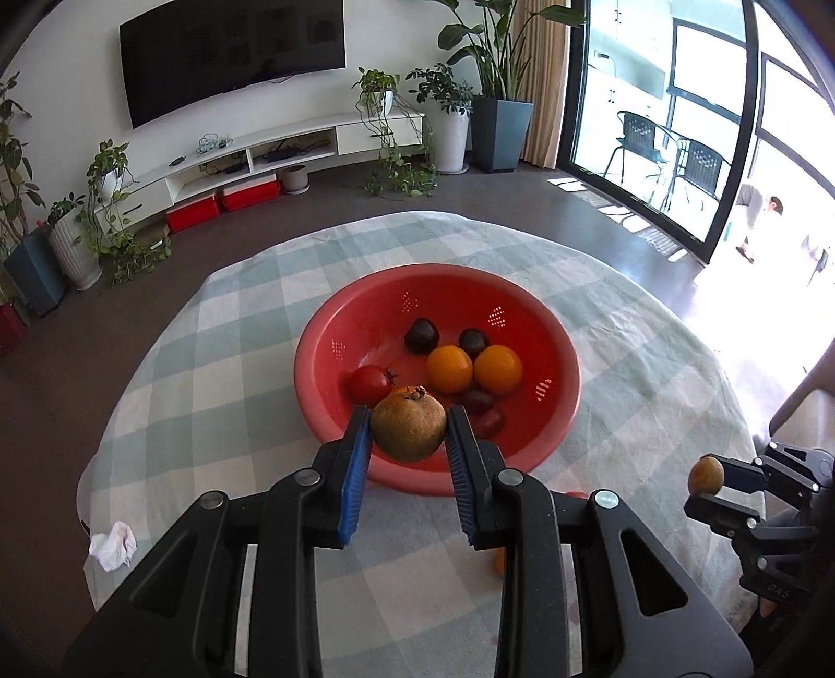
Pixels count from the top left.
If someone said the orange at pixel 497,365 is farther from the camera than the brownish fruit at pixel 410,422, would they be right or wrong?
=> right
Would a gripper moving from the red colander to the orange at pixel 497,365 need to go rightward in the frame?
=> yes
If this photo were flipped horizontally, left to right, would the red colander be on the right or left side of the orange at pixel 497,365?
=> right
